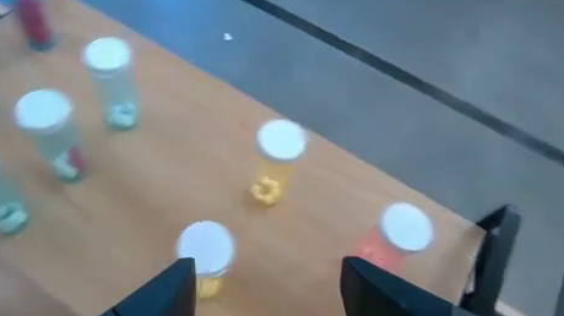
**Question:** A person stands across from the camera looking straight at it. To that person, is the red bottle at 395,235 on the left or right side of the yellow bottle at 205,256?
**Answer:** left

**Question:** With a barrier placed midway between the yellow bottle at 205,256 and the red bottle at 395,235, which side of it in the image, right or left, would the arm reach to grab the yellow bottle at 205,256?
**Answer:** left

